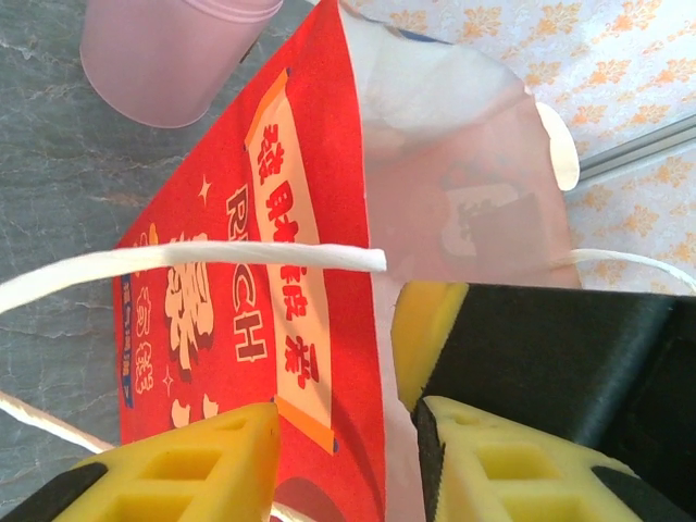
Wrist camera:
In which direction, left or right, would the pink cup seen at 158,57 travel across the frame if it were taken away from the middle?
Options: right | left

left

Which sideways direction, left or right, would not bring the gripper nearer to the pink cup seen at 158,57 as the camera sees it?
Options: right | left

right

